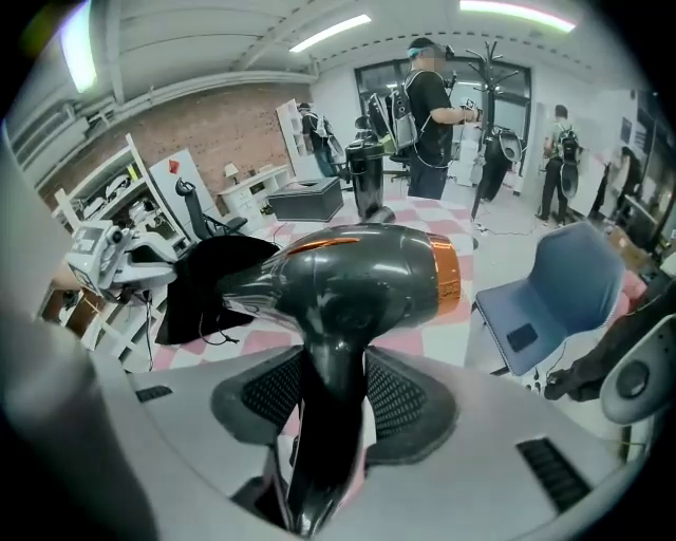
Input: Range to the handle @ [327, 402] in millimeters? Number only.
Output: 93
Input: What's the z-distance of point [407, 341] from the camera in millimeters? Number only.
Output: 189
